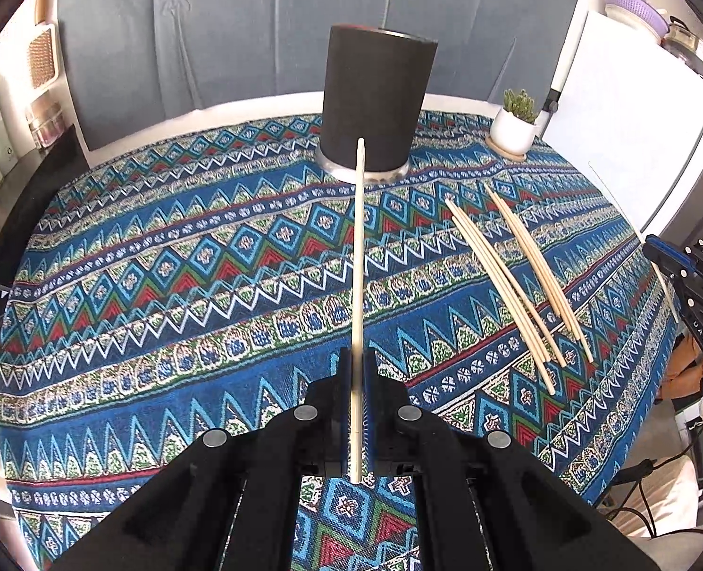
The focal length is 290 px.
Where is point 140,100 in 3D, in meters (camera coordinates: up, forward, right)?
(0.320, 0.325, -0.367)

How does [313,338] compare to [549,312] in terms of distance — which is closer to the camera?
[313,338]

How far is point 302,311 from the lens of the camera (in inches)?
8.03

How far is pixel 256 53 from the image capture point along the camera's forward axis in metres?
0.356

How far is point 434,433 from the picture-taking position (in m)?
0.069

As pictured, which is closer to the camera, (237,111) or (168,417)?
(168,417)

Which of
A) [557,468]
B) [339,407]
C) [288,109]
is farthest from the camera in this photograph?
[288,109]

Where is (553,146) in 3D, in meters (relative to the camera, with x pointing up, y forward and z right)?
(0.464, 0.716, 0.674)

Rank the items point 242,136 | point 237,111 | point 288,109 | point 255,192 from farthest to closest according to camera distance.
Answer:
point 288,109, point 237,111, point 242,136, point 255,192

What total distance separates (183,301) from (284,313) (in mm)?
82

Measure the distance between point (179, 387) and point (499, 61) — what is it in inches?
33.31

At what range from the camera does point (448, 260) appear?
0.811 ft

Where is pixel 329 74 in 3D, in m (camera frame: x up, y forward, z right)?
(0.207, 0.232, -0.022)

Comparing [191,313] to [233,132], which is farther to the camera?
[233,132]

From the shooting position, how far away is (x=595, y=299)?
0.250 meters

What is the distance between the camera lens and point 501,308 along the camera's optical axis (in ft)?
0.745

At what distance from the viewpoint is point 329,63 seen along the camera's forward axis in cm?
22.4

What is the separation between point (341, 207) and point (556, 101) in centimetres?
91.9

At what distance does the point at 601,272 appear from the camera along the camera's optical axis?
11.02 inches

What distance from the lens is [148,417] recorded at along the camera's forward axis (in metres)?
0.143

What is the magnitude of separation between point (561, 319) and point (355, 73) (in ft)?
0.987

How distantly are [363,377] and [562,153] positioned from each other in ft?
3.332

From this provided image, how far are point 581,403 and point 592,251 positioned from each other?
9.55 inches
